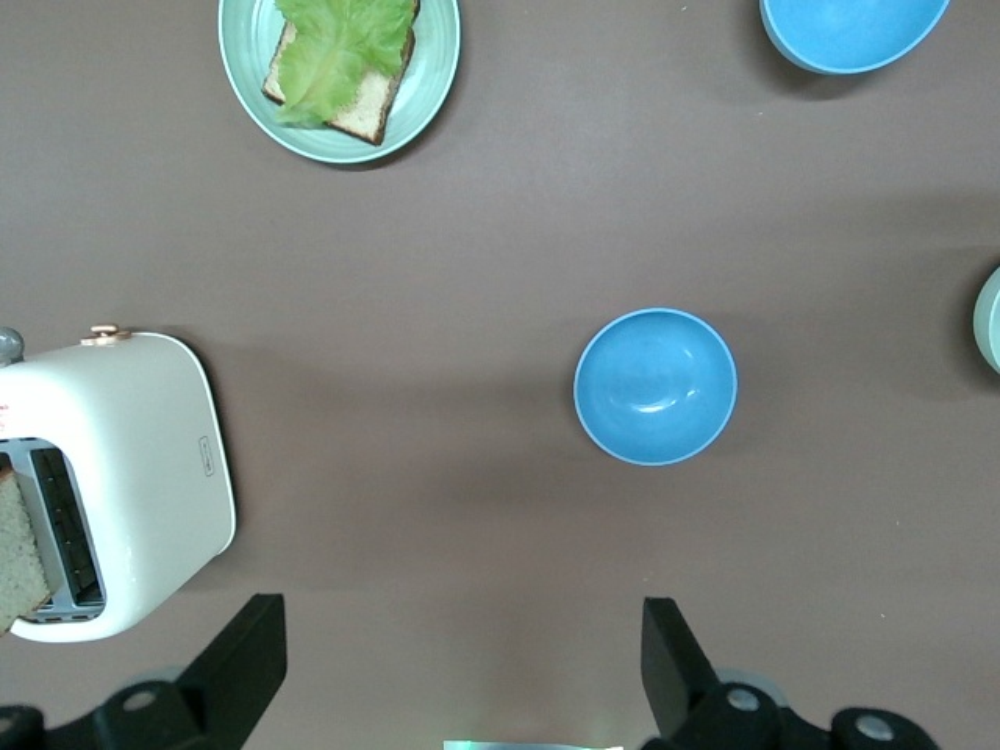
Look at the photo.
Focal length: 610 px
Whether the blue bowl seen at 653,386 is to the gripper's right. Reply YES or NO.
YES
Vertically, in the tool's frame, how far is it from the tool tip's line to the blue bowl seen at 653,386?
Up: 2.4 cm
distance camera the blue bowl seen at 653,386
54.5 cm
